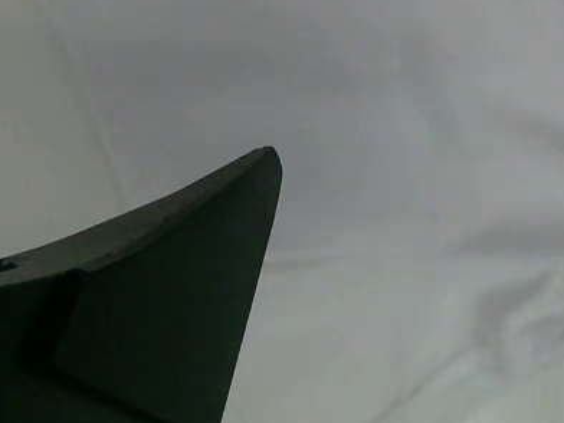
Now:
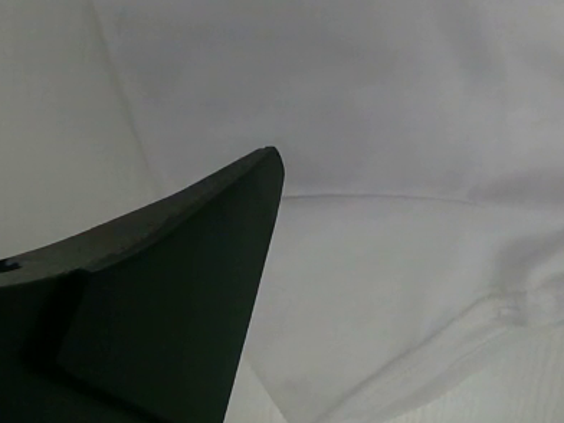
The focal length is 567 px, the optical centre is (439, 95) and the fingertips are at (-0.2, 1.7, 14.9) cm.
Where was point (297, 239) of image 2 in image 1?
[276, 307]
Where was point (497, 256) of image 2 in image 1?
[474, 307]
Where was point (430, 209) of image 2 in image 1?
[407, 266]
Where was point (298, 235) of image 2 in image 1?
[277, 302]
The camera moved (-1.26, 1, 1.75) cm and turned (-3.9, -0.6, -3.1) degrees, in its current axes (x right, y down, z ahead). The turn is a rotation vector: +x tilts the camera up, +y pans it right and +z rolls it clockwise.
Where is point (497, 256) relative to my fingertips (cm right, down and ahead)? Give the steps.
Match in image 1: (474, 307)
Lens distortion: small
Corrected for the turn = (474, 307) rotated by (3.9, 0.6, 3.1) degrees = (469, 266)
Disparity in x = 469 − 497 = -28 px
Pixels from centre = 469 − 439 = 30 px
Depth = (focal length × move right − pixels from centre × move ahead) / disparity = (567 × (-1.26) − 30 × 1.75) / (-28) = (-714.42 − 52.5) / (-28) = -766.92 / (-28) = 27.4 cm
Right of the camera = (x − centre x) × depth / focal length = (497 − 439) × 27.4 / 567 = 2.8 cm
Down from the camera = (y − centre y) × depth / focal length = (256 − 95) × 27.4 / 567 = 7.8 cm
From the fingertips = (right, down, depth) − fingertips = (2.8, 7.8, 27.4) − (-0.2, 1.7, 14.9) = (3.0, 6.1, 12.5) cm
Is that point where the fingertips would close? no
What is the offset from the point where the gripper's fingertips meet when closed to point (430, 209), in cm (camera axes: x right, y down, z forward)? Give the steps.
Match in image 1: (407, 266)
Lens distortion: small
Corrected for the turn = (407, 266) rotated by (3.9, 0.6, 3.1) degrees = (405, 223)
Disparity in x = 405 − 430 = -25 px
Pixels from centre = 405 − 439 = -34 px
Depth = (focal length × move right − pixels from centre × move ahead) / disparity = (567 × (-1.26) − (-34) × 1.75) / (-25) = (-714.42 − (-59.5)) / (-25) = -654.92 / (-25) = 26.2 cm
Right of the camera = (x − centre x) × depth / focal length = (430 − 439) × 26.2 / 567 = -0.4 cm
Down from the camera = (y − centre y) × depth / focal length = (209 − 95) × 26.2 / 567 = 5.3 cm
From the fingertips = (right, down, depth) − fingertips = (-0.4, 5.3, 26.2) − (-0.2, 1.7, 14.9) = (-0.2, 3.6, 11.3) cm
Is that point where the fingertips would close? no
